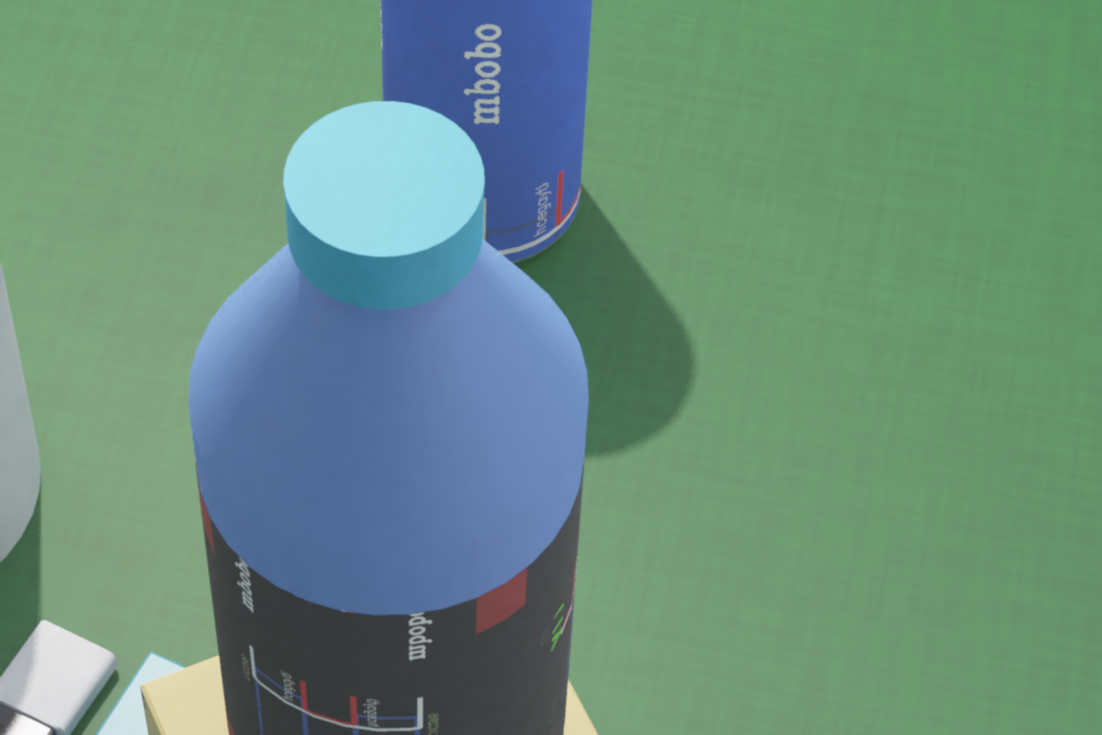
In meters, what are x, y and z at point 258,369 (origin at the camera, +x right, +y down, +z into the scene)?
(-0.046, 0.000, 0.455)

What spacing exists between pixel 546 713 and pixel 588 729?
5.1cm

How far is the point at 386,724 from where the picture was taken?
50.2 cm

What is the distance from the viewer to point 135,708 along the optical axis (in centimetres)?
66.6

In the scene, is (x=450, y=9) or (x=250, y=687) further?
(x=450, y=9)

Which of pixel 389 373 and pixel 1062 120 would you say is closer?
pixel 389 373

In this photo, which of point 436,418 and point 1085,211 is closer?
point 436,418

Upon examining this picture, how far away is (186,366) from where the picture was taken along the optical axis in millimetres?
753

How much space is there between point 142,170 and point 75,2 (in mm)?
66

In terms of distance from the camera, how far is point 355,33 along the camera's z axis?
82.3 centimetres

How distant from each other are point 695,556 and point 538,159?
0.358 feet

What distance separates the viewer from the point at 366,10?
828 mm

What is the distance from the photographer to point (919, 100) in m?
0.815

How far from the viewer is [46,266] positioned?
771mm

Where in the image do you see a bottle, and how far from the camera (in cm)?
(390, 453), 45.0 cm

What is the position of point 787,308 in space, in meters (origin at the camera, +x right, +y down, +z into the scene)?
(0.063, -0.016, 0.771)

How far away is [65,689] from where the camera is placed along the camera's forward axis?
68.8 cm

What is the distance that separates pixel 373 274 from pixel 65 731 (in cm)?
28.9
